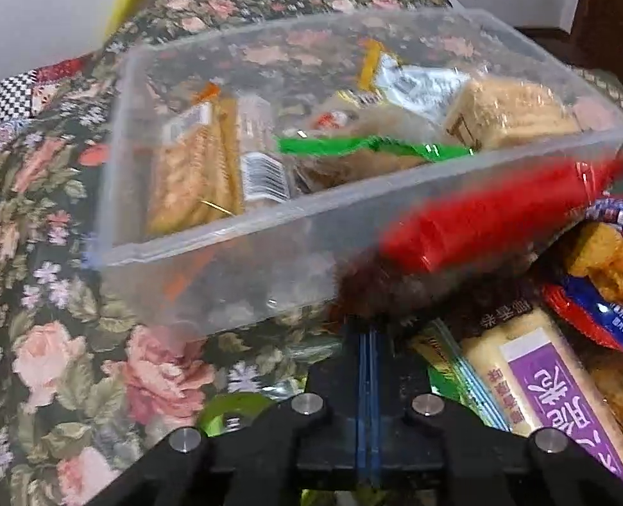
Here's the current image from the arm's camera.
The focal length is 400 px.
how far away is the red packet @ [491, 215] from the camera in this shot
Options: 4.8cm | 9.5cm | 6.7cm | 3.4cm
9.5cm
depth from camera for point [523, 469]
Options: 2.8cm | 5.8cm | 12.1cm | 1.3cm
5.8cm
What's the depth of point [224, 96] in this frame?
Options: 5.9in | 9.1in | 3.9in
9.1in
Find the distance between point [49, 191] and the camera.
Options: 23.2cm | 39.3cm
23.2cm
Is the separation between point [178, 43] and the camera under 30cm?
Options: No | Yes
Yes
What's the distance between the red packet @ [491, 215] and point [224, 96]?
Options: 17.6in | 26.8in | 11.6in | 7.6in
7.6in
